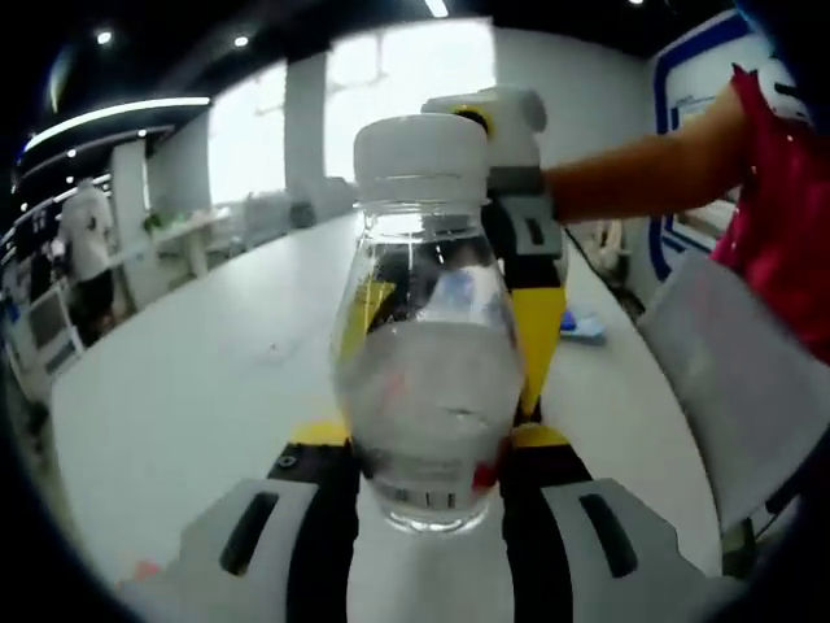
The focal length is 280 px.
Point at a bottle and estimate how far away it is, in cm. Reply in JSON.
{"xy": [428, 364], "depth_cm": 6.4}
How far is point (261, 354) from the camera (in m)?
0.355
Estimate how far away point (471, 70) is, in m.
1.784
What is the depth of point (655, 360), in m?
0.331
